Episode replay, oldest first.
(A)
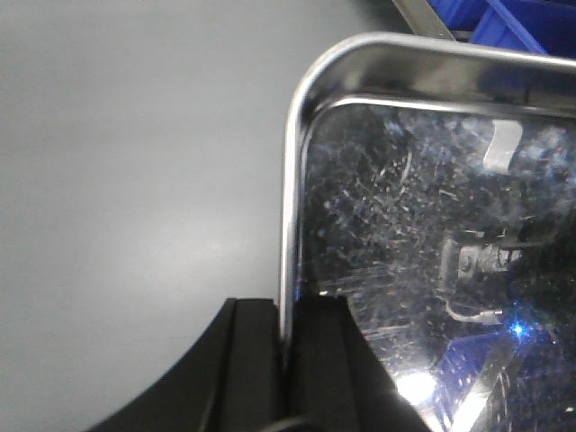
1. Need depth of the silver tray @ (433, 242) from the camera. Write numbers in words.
nineteen centimetres
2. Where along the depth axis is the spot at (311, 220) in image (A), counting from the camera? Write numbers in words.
eighteen centimetres
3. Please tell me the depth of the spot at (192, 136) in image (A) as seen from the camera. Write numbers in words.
one hundred forty-six centimetres
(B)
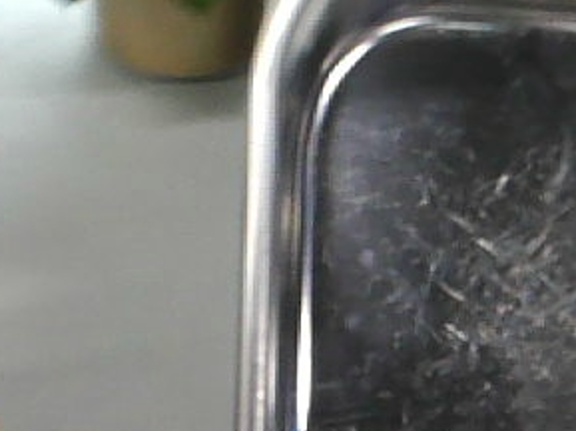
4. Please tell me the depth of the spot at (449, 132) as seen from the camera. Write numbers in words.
twenty-six centimetres
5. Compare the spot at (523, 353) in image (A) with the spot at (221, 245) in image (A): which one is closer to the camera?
the spot at (523, 353) in image (A)
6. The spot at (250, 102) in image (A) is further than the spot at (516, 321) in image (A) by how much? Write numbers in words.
one hundred thirty-nine centimetres
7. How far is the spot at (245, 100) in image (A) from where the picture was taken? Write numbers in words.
one hundred fifty-eight centimetres
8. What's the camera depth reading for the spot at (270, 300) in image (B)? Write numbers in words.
seventeen centimetres
